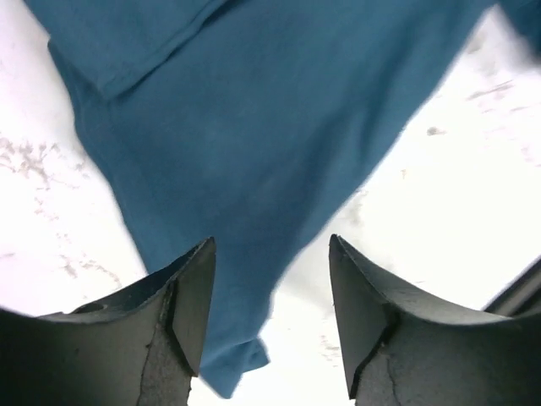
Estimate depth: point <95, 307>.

3.0 inches

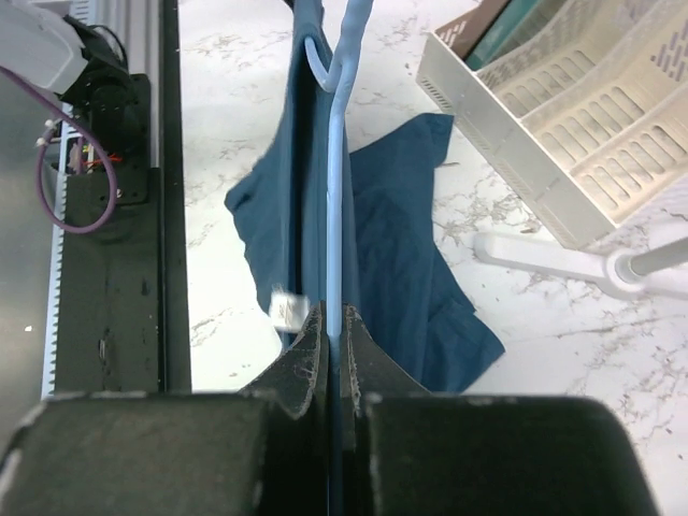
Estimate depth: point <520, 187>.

21.5 inches

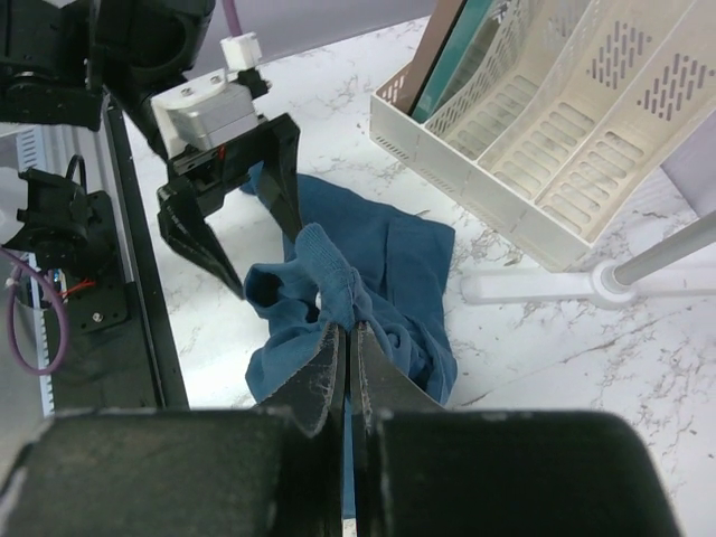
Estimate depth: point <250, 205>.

23.8 inches

